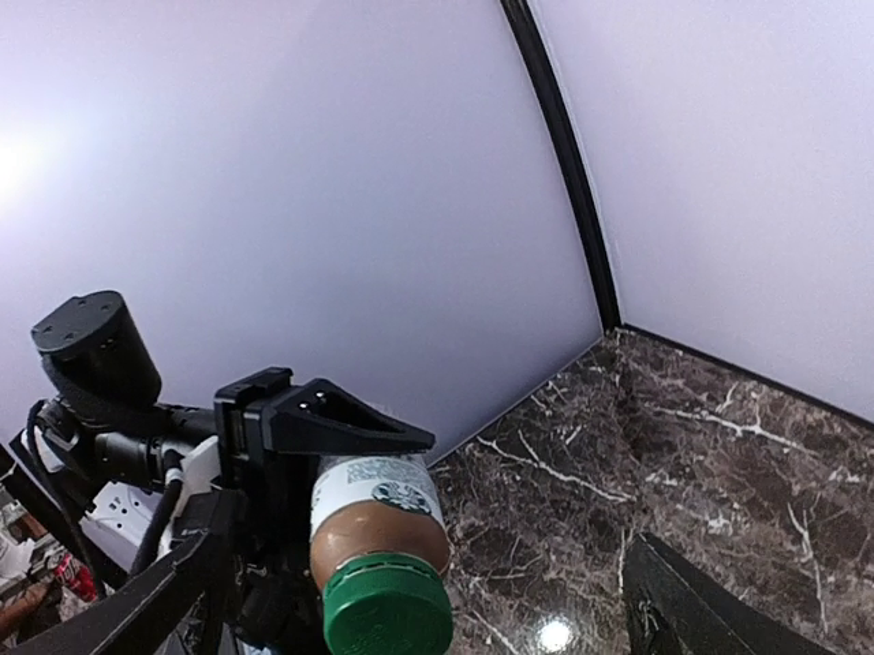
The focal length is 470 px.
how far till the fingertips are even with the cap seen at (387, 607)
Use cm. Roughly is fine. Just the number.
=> 1
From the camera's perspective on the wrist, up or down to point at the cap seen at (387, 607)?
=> down
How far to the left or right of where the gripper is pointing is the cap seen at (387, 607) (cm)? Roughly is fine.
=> left: 1
